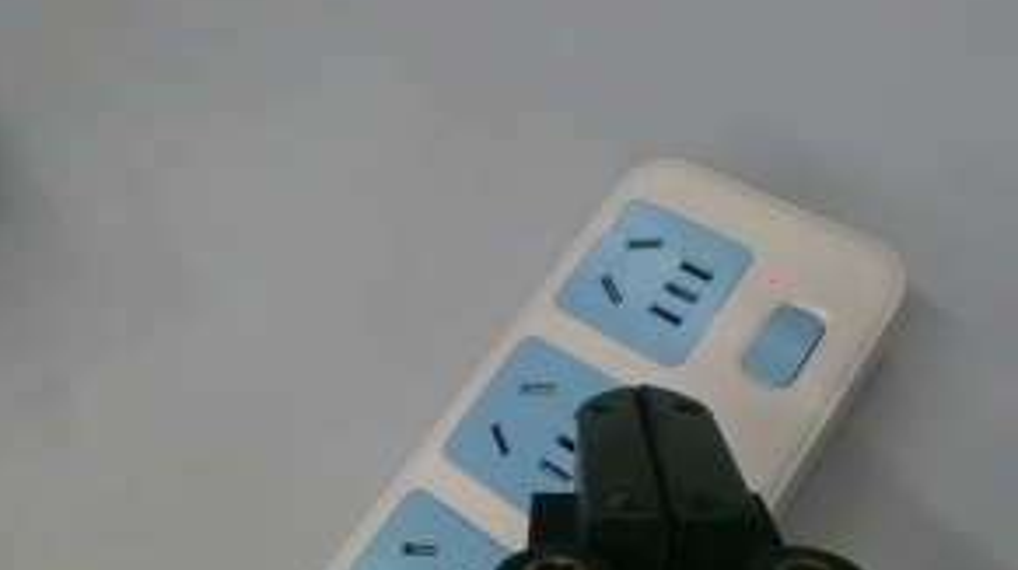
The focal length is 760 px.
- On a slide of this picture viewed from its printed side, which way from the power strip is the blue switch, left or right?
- Right
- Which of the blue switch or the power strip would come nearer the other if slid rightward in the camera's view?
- The power strip
